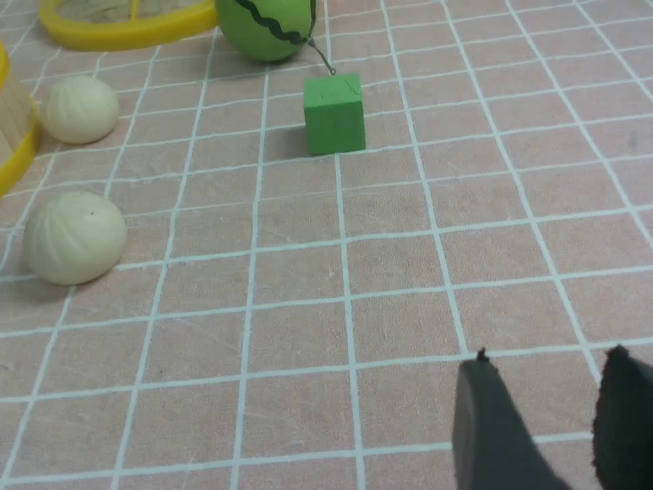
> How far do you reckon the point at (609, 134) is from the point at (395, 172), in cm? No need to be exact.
The real-world distance between the point at (609, 134) and the point at (395, 172) is approximately 12 centimeters.
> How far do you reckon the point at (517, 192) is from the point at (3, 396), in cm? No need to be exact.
The real-world distance between the point at (517, 192) and the point at (3, 396) is approximately 28 centimeters.
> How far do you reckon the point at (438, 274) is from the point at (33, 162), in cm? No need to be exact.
The real-world distance between the point at (438, 274) and the point at (33, 162) is approximately 30 centimeters.
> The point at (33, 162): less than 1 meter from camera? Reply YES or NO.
YES.
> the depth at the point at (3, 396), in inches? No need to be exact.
The estimated depth of the point at (3, 396) from the camera is 11 inches.
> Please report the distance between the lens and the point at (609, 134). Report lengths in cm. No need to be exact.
Looking through the camera, the point at (609, 134) is about 37 centimeters away.
